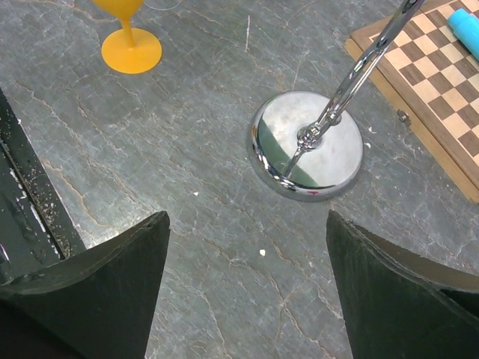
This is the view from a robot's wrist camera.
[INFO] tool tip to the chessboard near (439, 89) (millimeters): 427
